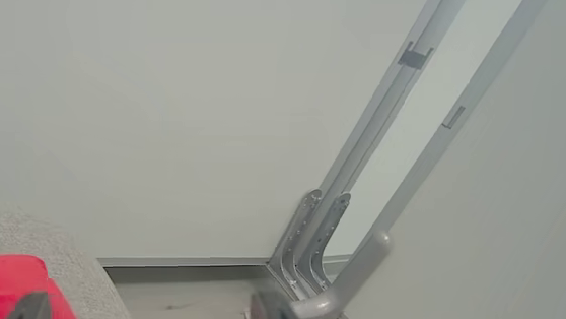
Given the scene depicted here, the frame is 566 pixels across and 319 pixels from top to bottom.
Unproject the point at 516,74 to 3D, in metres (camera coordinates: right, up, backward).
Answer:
(0.245, 0.086, -0.651)

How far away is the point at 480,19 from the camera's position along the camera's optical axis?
0.869 metres

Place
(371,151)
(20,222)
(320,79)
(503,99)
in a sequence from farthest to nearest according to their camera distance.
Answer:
1. (371,151)
2. (320,79)
3. (503,99)
4. (20,222)

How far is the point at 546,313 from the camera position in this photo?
58.3 cm

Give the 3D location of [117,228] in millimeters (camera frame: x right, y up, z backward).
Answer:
(-252, -100, -739)

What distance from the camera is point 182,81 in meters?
0.682

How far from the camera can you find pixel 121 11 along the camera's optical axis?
590 millimetres

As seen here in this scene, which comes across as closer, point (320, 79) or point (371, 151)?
point (320, 79)

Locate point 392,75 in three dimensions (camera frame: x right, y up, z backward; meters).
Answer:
(0.160, 0.124, -0.890)

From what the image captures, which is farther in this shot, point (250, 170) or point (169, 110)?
point (250, 170)

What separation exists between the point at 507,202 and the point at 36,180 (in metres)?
0.567

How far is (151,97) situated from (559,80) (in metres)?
0.447

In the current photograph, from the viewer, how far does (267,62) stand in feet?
2.444

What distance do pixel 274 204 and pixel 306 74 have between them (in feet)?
0.763

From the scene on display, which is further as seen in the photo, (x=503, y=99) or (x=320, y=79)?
(x=320, y=79)

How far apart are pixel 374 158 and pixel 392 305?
12.17 inches

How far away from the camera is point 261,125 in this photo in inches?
31.38

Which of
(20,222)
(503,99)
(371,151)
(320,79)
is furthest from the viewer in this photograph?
(371,151)

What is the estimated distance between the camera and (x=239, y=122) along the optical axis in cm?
77.2

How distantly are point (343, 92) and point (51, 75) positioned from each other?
0.456 m

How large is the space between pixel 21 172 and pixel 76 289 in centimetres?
38.3

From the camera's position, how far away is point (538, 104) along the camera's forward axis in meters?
0.628

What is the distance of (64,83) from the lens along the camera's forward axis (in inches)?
23.17
